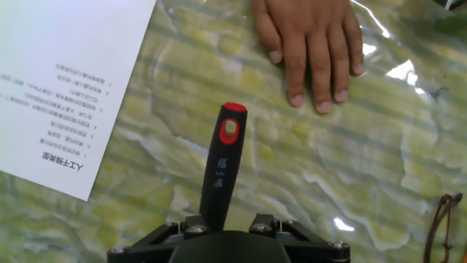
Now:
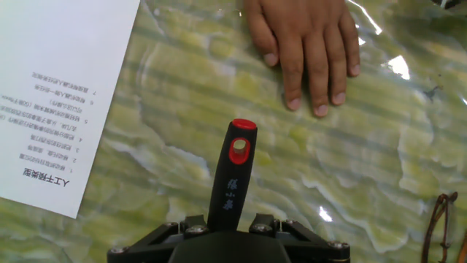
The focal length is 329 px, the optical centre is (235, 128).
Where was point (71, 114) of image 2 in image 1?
[88, 103]
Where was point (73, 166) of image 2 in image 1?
[87, 151]
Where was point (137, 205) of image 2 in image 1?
[144, 191]
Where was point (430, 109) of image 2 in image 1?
[435, 110]
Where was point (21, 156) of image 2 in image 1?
[41, 141]
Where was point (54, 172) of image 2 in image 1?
[70, 156]
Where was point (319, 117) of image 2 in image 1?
[322, 113]
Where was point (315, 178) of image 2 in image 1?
[316, 173]
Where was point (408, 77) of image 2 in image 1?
[413, 78]
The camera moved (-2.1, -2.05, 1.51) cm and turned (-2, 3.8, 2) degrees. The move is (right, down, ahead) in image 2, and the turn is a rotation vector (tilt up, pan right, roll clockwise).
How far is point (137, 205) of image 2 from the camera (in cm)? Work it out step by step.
In image 1: (144, 191)
Lens distortion: small
Without the rotation = (144, 191) rotated by (2, -3.8, -2) degrees = (123, 184)
Shift in y = 184 - 205 = -21 px
Pixels from centre = 184 - 128 = 56 px
Depth = (focal length · move down - pixels from centre · move ahead) / shift = (329 · (-2.05) - 56 · 1.51) / (-21) = (-674.45 - 84.56) / (-21) = -759.01 / (-21) = 36.1 cm
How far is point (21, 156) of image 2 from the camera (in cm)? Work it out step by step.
In image 1: (41, 141)
Lens distortion: small
Without the rotation = (41, 141) rotated by (2, -3.8, -2) degrees = (11, 137)
Shift in y = 137 - 156 = -19 px
Pixels from centre = 137 - 128 = 9 px
Depth = (focal length · move down - pixels from centre · move ahead) / shift = (329 · (-2.05) - 9 · 1.51) / (-19) = (-674.45 - 13.59) / (-19) = -688.04 / (-19) = 36.2 cm
